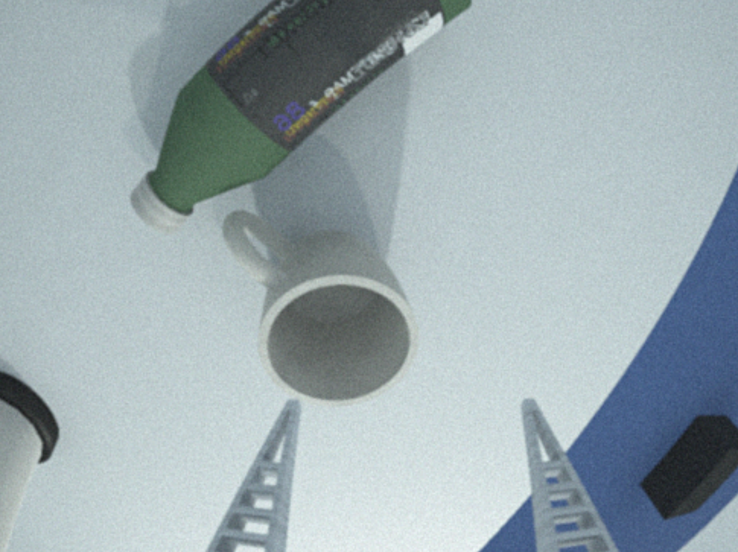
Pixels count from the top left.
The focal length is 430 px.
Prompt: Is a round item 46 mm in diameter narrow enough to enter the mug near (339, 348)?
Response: yes

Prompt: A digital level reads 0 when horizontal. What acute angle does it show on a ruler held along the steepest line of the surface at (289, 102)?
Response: around 22 degrees

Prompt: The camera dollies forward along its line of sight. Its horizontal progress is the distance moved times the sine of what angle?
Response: around 29 degrees

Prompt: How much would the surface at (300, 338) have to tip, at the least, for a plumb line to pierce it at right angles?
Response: around 83 degrees

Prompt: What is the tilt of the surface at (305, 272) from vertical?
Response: around 0 degrees

